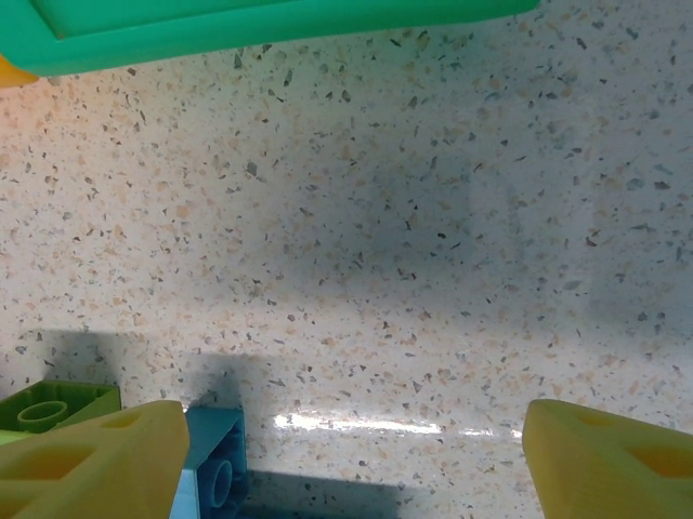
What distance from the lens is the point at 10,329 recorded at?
152 millimetres

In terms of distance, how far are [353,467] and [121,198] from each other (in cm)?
11.6

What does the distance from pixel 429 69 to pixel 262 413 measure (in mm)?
118

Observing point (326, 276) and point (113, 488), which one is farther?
point (326, 276)

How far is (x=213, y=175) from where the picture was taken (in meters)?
0.131

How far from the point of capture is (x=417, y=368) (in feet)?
0.426

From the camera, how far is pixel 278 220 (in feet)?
0.426

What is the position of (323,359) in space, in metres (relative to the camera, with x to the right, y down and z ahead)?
(-0.008, 0.030, 0.134)

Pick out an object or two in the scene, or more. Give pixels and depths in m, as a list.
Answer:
- lime green brick (49,406): 0.140 m
- green bin (272,22): 0.090 m
- blue brick (218,466): 0.127 m

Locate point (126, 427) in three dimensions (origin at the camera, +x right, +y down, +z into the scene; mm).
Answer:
(-40, 30, 77)

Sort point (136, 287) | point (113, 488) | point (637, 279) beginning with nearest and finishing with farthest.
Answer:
1. point (113, 488)
2. point (637, 279)
3. point (136, 287)

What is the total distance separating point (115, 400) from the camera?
0.146 metres

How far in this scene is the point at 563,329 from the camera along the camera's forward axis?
0.121 metres

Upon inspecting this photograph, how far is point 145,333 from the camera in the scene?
143 millimetres

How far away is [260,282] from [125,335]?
0.176 ft

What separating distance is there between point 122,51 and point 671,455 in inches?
5.33

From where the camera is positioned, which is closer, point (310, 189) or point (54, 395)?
point (310, 189)

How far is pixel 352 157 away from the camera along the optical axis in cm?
12.3
